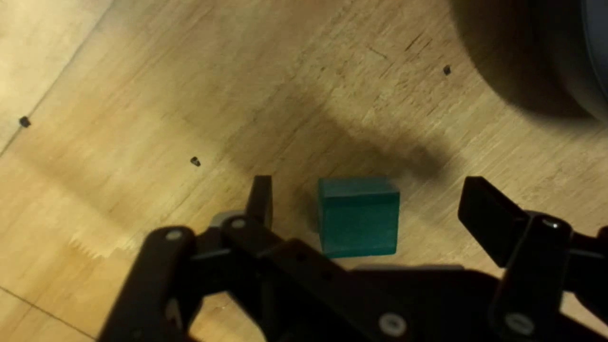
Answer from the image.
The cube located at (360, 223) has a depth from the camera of 174 mm.
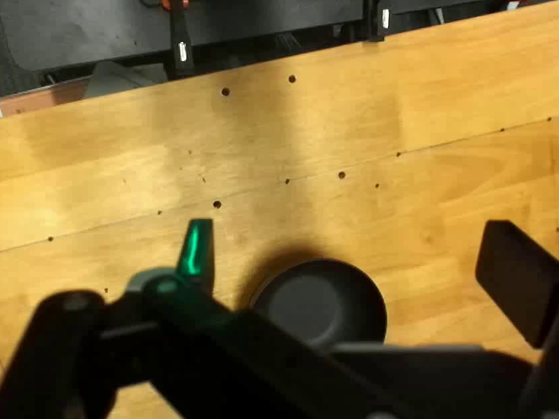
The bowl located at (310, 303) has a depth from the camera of 639 mm.
